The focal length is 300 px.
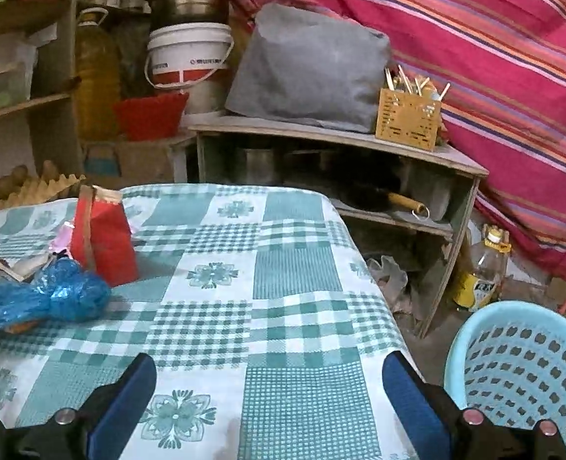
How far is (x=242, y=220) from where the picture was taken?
15.36 inches

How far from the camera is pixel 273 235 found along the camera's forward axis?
1.166ft

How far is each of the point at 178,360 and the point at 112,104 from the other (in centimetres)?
99.6

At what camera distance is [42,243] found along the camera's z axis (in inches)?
12.74

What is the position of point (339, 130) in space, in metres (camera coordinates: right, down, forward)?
(0.150, -0.266, 0.767)

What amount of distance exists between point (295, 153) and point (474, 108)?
0.66 metres

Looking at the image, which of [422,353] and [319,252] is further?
[422,353]

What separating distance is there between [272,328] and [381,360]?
3.36 inches

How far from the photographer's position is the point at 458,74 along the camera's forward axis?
2.649 feet

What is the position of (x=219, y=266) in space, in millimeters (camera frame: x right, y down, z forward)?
(-63, 36, 296)

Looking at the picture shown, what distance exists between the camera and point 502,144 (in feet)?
2.82

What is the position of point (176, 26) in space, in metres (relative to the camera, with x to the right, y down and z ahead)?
(-0.326, -0.670, 0.773)

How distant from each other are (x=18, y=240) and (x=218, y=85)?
2.642 feet

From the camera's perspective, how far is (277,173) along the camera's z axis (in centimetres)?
91.1

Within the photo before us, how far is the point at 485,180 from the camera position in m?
0.94

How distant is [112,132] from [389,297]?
1.07 meters

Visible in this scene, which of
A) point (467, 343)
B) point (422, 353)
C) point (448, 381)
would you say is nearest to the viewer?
point (448, 381)

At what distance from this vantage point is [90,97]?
0.77 metres

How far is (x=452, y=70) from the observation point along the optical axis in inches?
31.77

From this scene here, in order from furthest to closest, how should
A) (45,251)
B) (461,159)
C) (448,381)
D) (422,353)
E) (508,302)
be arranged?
(422,353), (461,159), (45,251), (508,302), (448,381)

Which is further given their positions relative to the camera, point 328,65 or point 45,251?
point 328,65

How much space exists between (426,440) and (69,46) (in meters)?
1.01

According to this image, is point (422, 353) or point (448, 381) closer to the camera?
point (448, 381)
